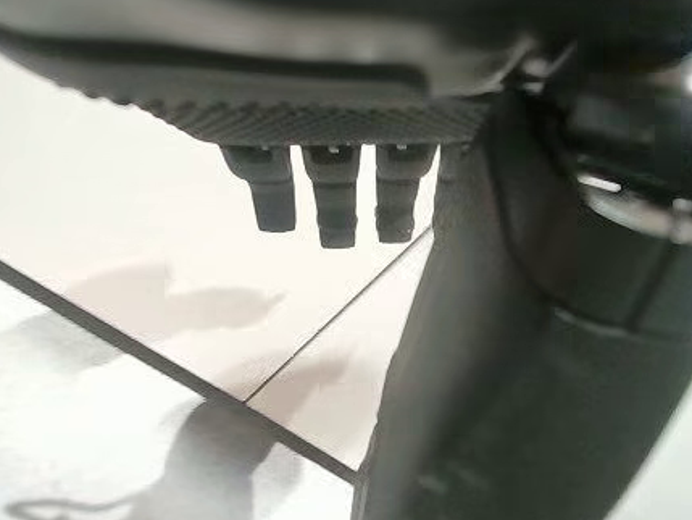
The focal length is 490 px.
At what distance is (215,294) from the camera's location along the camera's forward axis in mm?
458

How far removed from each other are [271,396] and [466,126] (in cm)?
55.1

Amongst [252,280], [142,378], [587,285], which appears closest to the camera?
[587,285]

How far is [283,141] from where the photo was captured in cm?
8.3

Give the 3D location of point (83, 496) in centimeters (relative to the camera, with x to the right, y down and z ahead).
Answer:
(-27.7, 25.2, 55.3)

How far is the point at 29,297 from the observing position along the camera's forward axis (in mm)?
566

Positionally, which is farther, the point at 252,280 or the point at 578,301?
the point at 252,280

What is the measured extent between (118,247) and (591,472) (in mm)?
456

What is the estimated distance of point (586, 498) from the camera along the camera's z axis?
0.059 m

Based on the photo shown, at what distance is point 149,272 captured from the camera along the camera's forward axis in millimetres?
468

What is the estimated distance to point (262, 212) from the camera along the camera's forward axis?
14.3 centimetres

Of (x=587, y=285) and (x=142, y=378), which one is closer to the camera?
(x=587, y=285)

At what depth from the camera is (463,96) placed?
62 millimetres

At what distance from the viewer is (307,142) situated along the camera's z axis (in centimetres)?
8.4

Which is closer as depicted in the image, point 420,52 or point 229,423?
point 420,52

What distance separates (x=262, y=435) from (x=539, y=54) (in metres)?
0.647

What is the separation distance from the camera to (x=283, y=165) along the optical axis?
11.5cm

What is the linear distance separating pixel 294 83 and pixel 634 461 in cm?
6.3

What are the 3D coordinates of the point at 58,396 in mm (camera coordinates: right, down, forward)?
(-307, 148, 566)

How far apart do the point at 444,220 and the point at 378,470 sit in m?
0.040

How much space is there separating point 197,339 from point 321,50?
20.06 inches

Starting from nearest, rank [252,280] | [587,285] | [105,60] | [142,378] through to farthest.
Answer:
1. [587,285]
2. [105,60]
3. [252,280]
4. [142,378]

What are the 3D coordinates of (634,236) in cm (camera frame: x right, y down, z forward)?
(2.6, -0.2, 4.2)
